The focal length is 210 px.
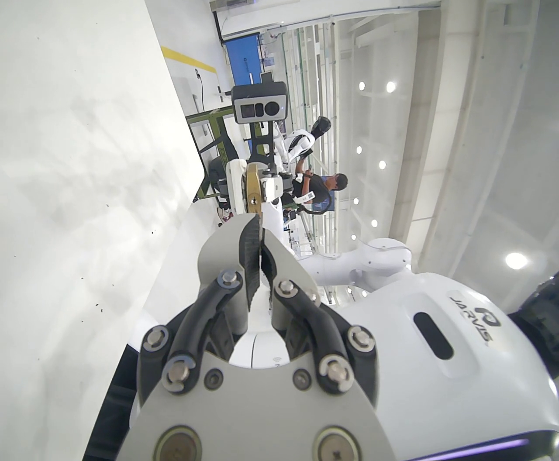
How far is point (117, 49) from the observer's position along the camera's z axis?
322mm

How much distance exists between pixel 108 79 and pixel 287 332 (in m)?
0.426

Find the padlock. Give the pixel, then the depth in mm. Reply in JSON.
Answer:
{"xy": [253, 190], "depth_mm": 174}

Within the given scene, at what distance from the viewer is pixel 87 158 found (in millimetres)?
248

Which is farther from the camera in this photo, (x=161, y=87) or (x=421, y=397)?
(x=161, y=87)

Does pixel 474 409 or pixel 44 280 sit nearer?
pixel 44 280

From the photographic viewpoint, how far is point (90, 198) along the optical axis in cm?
24.3

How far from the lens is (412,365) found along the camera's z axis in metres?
0.258

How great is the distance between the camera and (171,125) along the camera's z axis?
492 millimetres

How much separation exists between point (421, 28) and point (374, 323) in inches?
194.60

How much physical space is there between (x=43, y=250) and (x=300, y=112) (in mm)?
6459

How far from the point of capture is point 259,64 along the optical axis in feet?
16.268

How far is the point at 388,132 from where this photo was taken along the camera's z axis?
4.304 metres

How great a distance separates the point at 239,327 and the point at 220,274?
2.7 centimetres

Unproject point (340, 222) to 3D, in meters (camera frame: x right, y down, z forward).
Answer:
(2.269, -0.300, 6.182)

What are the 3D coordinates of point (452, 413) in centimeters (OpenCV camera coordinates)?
(21.3, 20.4, 21.0)

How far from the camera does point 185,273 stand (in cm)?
171.7

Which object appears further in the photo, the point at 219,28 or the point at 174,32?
the point at 219,28
